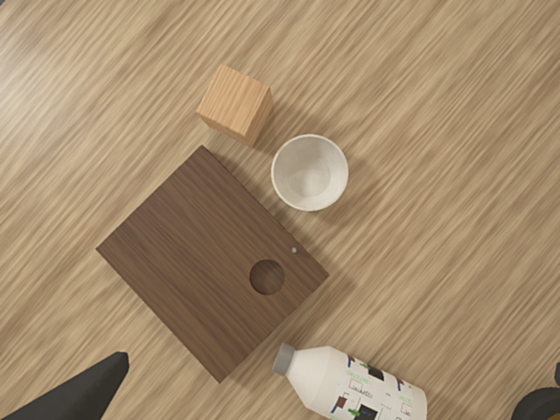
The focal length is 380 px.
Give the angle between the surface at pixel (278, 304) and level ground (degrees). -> ~0 deg
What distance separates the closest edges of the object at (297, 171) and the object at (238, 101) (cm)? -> ~3 cm
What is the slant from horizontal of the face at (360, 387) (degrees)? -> ~31 deg
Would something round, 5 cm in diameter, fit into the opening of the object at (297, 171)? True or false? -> true
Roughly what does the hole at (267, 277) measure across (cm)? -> ~4 cm
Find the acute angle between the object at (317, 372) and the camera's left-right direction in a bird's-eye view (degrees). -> ~24 deg
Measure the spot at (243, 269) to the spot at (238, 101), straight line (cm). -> ~17 cm
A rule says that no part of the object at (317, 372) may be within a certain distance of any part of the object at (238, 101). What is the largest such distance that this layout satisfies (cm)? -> ~21 cm
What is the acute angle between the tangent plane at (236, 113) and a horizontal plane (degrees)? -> ~0 deg
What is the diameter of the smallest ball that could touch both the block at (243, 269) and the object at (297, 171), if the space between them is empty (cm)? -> ~2 cm
